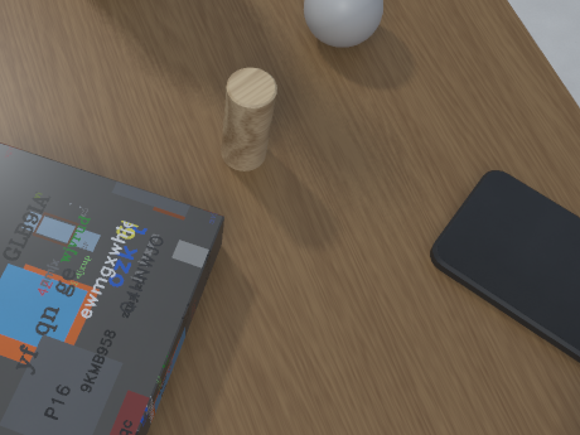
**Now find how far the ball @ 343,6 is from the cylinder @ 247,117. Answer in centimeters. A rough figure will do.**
10

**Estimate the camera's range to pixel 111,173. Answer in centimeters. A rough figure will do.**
43

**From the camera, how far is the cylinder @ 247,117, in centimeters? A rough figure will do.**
40

